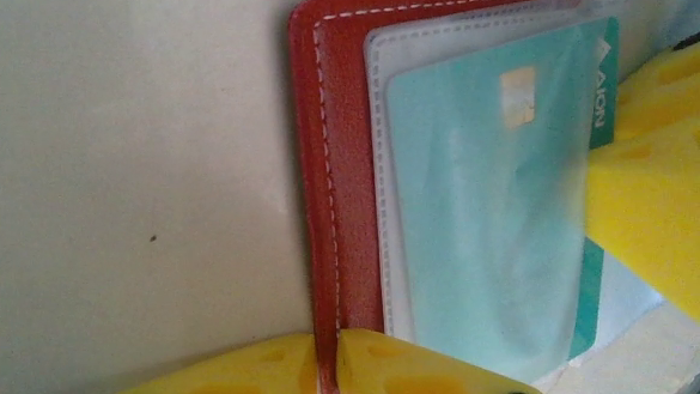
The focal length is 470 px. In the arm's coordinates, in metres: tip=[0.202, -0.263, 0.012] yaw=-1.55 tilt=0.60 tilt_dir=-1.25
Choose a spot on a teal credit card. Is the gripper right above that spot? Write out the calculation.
Teal credit card: at (485, 222)
Going straight down, the gripper lands at: (325, 348)
Error right in the image ≈ 0.036 m
Error up in the image ≈ 0.021 m
Image right, in the arm's axes = (cos(yaw), sin(yaw)) = (cos(-1.55), sin(-1.55)) = (0.021, -1.000)
Image up, in the arm's axes = (-sin(yaw), cos(yaw)) = (1.000, 0.021)
Move = error right × image right + error up × image up = 0.036 × (0.021, -1.000) + 0.021 × (1.000, 0.021) = (0.022, -0.036) m
Target = tip + move = (0.202, -0.263) + (0.022, -0.036) = (0.224, -0.299) m
Length of the move = √(0.022² + (-0.036)²) = 0.042 m
Lined up (within 0.02 m)? 0.042 ≥ 0.02, so no
